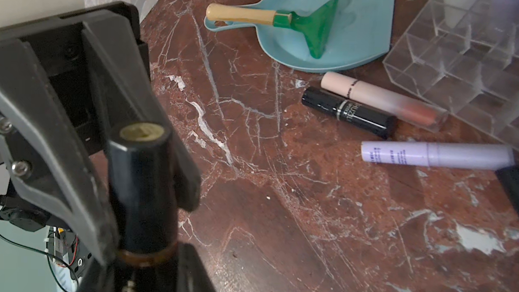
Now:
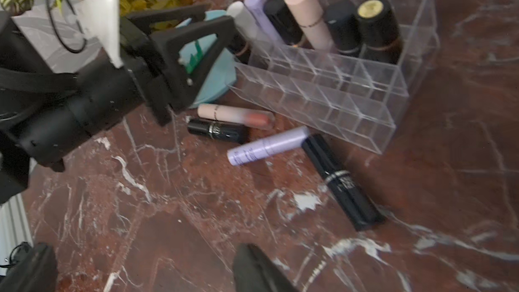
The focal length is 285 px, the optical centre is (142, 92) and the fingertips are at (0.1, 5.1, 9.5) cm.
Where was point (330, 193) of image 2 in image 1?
out of view
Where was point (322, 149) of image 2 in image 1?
out of view
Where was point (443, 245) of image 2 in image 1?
out of view
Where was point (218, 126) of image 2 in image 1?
[354, 108]
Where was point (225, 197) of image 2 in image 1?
[340, 193]
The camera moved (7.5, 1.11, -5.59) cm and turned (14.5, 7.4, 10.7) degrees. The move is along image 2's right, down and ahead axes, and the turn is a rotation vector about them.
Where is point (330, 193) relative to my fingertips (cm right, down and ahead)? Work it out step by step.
Same point in image 1: out of view, so can't triangulate
Depth by eye ≈ 24.3 cm
Right of the camera ≈ 16.1 cm
Down from the camera ≈ 8.0 cm
From the fingertips = (right, down, depth) - fingertips = (16.1, 8.0, 24.3) - (0.1, 5.1, 9.5) = (16.0, 2.9, 14.8) cm
Would the fingertips close on that exact spot? no
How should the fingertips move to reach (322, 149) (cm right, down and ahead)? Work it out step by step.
Same point in image 1: out of view, so can't triangulate
Depth by eye ≈ 24.4 cm
Right of the camera ≈ 15.5 cm
Down from the camera ≈ 4.6 cm
From the fingertips = (right, down, depth) - fingertips = (15.5, 4.6, 24.4) - (0.1, 5.1, 9.5) = (15.4, -0.5, 14.9) cm
Would the fingertips close on that exact spot? no
